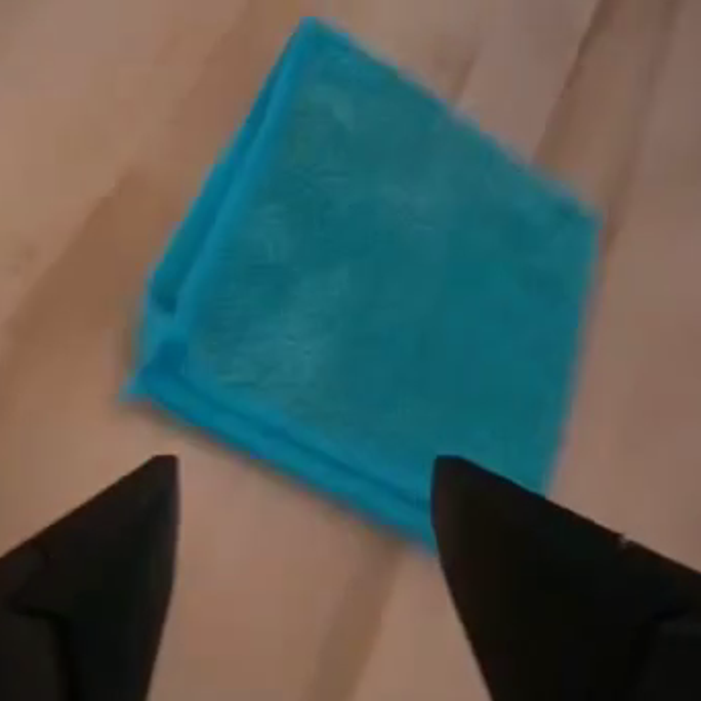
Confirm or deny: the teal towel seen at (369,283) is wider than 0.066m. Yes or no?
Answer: Yes
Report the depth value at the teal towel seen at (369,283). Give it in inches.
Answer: 9
